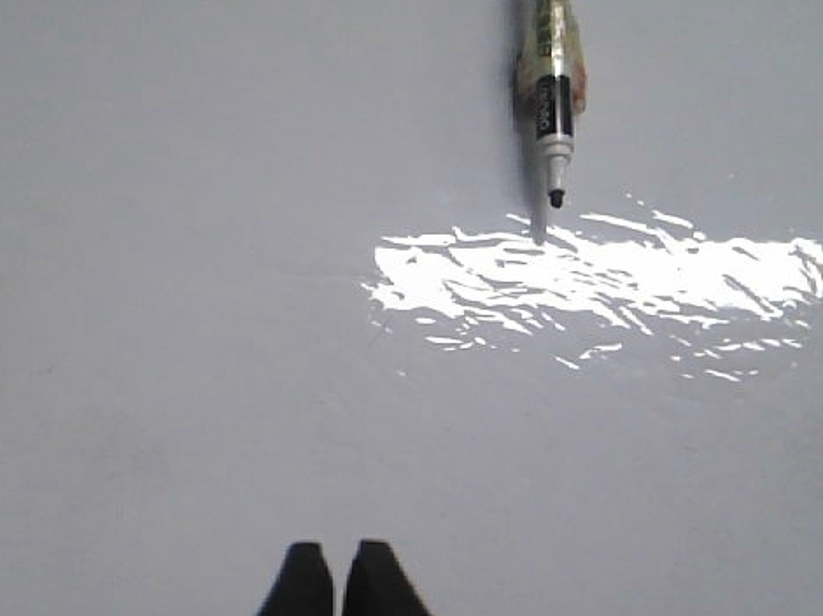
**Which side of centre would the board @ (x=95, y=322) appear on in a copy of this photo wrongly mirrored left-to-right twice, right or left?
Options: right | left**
left

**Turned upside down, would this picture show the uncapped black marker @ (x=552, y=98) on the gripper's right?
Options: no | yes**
no

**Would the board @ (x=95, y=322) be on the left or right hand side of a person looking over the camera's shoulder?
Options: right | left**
left

